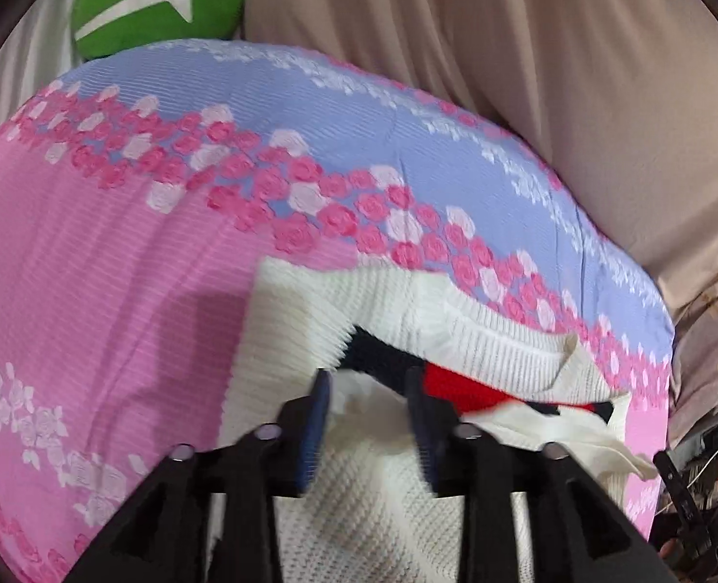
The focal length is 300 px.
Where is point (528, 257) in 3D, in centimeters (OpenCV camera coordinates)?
(19.7, -4.0, 30.7)

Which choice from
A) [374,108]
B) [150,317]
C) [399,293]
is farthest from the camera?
[374,108]

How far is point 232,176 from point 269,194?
3.7 centimetres

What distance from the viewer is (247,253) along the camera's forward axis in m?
0.207

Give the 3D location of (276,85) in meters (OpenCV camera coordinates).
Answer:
(-0.097, -0.240, 0.277)

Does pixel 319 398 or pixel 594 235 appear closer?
pixel 319 398

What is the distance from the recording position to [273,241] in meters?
0.217

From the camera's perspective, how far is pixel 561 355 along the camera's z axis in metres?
0.272

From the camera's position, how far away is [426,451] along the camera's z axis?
0.255ft

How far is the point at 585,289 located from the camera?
13.18 inches

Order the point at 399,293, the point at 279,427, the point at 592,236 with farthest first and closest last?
1. the point at 592,236
2. the point at 399,293
3. the point at 279,427

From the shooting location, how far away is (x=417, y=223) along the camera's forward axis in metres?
0.270

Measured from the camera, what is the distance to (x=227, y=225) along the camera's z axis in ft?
0.683

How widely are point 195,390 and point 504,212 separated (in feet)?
1.157

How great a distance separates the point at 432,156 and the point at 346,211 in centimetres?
13.7

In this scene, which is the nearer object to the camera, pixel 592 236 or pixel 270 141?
pixel 270 141

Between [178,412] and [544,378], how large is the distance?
0.317m

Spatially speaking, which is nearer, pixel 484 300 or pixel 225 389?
pixel 225 389

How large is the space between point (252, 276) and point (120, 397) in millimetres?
127

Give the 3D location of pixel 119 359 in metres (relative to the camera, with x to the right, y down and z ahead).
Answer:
(-0.156, 0.043, 0.144)

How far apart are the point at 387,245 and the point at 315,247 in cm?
6.2

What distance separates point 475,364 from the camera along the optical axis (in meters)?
0.227

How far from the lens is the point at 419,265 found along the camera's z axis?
25.3 cm
